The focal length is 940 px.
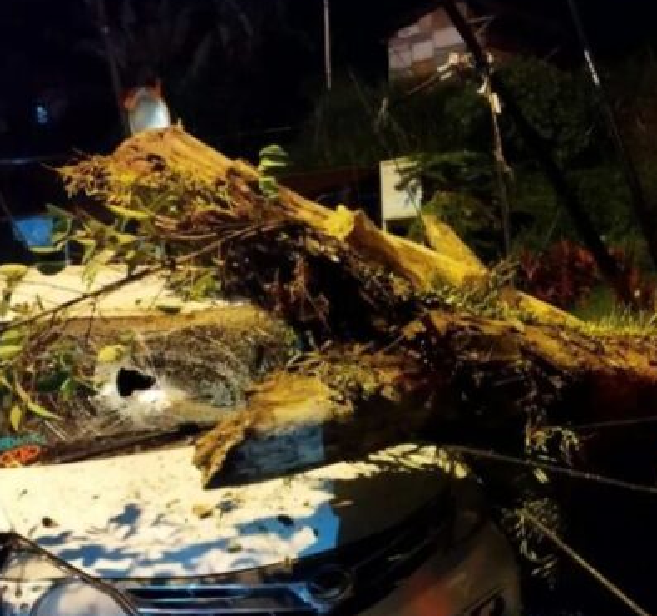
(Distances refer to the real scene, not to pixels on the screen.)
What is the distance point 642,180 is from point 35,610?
26.9 feet

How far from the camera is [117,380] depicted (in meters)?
3.85

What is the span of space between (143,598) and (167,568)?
0.11m

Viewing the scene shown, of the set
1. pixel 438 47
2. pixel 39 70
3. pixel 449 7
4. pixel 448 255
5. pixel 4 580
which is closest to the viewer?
pixel 4 580

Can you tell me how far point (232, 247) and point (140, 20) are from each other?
1782 centimetres

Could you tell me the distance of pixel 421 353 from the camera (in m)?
3.00

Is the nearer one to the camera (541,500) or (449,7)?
(541,500)

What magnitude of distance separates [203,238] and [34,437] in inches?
42.5

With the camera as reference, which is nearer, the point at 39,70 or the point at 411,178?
the point at 411,178

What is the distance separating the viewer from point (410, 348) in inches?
118

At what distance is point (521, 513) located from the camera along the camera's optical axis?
3.82 metres

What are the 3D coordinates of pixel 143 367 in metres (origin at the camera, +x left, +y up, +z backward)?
(0.77, -0.25, -3.97)

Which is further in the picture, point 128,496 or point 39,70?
point 39,70

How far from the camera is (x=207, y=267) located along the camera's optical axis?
327 cm

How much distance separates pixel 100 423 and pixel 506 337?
1617 mm

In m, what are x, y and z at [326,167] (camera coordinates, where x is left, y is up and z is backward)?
(0.02, 1.87, -12.72)

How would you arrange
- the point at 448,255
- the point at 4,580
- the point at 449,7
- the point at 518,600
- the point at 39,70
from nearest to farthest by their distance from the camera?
the point at 4,580
the point at 518,600
the point at 448,255
the point at 449,7
the point at 39,70

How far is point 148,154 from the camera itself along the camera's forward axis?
364 centimetres

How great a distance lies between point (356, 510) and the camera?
3103mm

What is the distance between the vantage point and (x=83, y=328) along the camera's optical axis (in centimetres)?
393

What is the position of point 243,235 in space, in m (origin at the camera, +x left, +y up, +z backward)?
(0.27, 0.23, -3.05)

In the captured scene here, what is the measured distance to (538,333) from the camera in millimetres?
3266

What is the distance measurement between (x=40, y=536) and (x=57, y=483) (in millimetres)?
335
